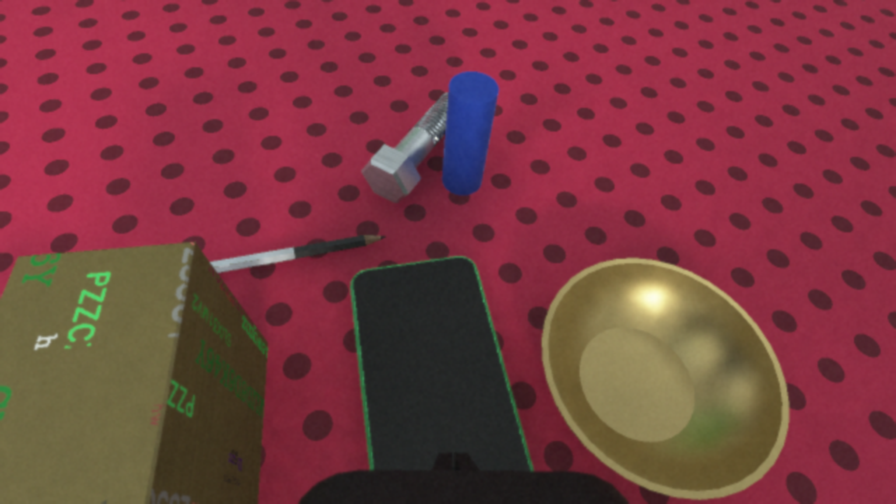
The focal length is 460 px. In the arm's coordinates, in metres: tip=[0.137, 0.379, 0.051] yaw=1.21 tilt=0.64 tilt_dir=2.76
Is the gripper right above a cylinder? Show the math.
Cylinder: at (468, 130)
Going straight down, the gripper lands at: (444, 483)
Gap right in the image ≈ 0.011 m
Gap up in the image ≈ 0.176 m
Image right, in the arm's axes = (cos(yaw), sin(yaw)) = (cos(1.21), sin(1.21)) = (0.353, 0.936)
Image up, in the arm's axes = (-sin(yaw), cos(yaw)) = (-0.936, 0.353)
Move = gap right × image right + gap up × image up = 0.011 × (0.353, 0.936) + 0.176 × (-0.936, 0.353) = (-0.161, 0.072) m
Goal = tip + move = (0.137, 0.379) + (-0.161, 0.072) = (-0.024, 0.451) m
Distance to move = √((-0.161)² + 0.072²) = 0.176 m
Lined up (within 0.02 m)? 0.176 ≥ 0.02, so no
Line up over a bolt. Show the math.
Bolt: at (402, 161)
Going straight down, the gripper lands at: (444, 483)
Gap right in the image ≈ -0.027 m
Gap up in the image ≈ 0.175 m
Image right, in the arm's axes = (cos(yaw), sin(yaw)) = (cos(1.21), sin(1.21)) = (0.353, 0.936)
Image up, in the arm's axes = (-sin(yaw), cos(yaw)) = (-0.936, 0.353)
Move = gap right × image right + gap up × image up = -0.027 × (0.353, 0.936) + 0.175 × (-0.936, 0.353) = (-0.173, 0.037) m
Goal = tip + move = (0.137, 0.379) + (-0.173, 0.037) = (-0.036, 0.416) m
Distance to move = √((-0.173)² + 0.037²) = 0.177 m
Lined up to begin with (within 0.02 m)? 0.177 ≥ 0.02, so no
